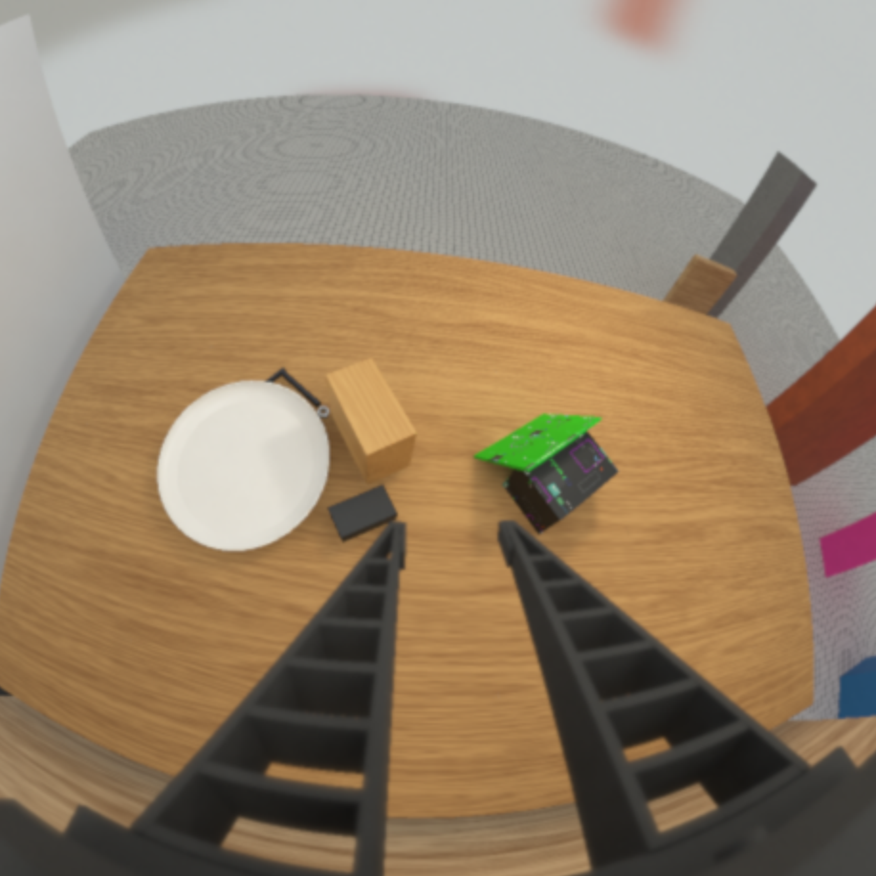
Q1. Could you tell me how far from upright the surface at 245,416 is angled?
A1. 90°.

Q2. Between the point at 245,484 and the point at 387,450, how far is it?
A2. 17.1cm.

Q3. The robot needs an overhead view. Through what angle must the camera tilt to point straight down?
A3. 28°.

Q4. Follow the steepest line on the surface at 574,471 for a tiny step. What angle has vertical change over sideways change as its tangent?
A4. 0°.

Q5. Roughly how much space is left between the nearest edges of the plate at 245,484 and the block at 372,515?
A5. 1.4cm.

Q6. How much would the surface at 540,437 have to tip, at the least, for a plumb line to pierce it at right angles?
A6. 54°.

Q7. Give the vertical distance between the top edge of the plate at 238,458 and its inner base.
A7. 1.5cm.

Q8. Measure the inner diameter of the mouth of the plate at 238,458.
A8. 20.5cm.

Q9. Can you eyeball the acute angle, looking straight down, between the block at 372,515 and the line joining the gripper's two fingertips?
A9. 27°.

